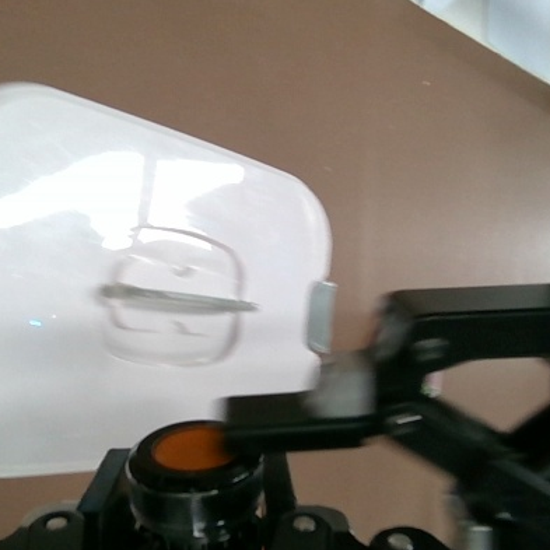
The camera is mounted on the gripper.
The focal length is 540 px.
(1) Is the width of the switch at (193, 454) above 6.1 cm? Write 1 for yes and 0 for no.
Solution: 0
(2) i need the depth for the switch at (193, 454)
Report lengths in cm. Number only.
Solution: 13.1
